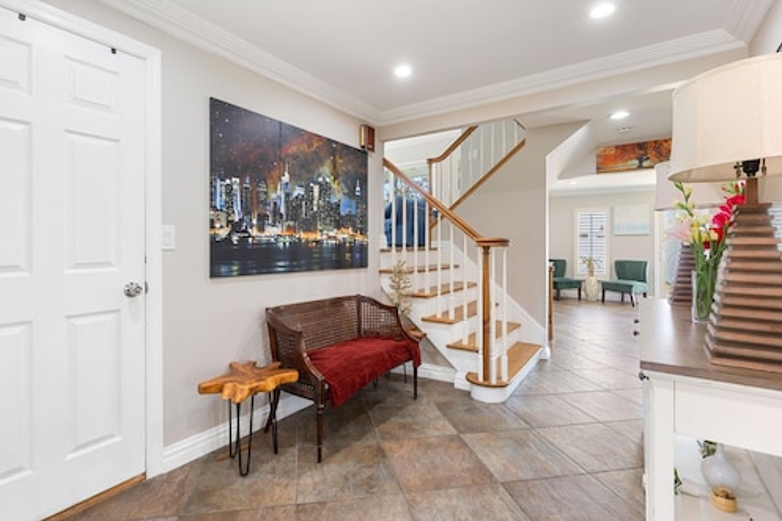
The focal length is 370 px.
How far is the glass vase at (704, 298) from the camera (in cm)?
164.4
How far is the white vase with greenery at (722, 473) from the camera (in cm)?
138.4
